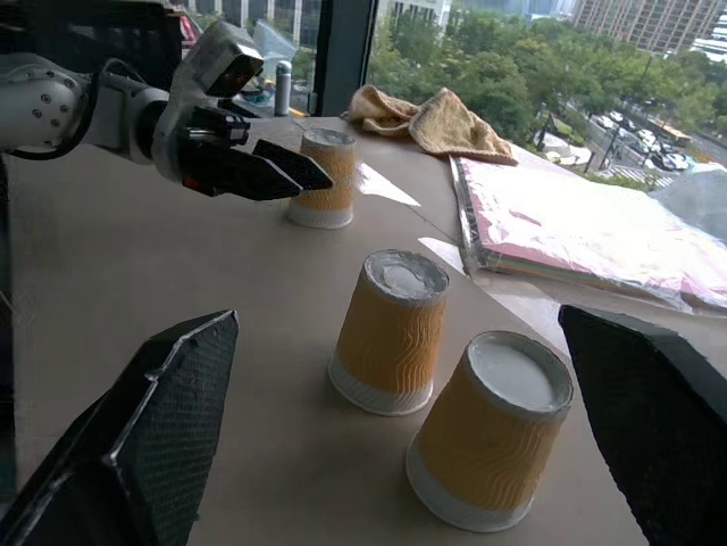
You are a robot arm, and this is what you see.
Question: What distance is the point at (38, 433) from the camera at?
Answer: 219 millimetres.

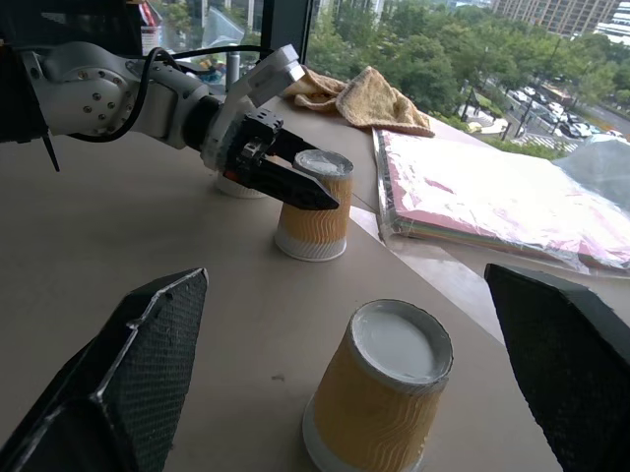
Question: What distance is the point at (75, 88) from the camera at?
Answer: 281 millimetres.

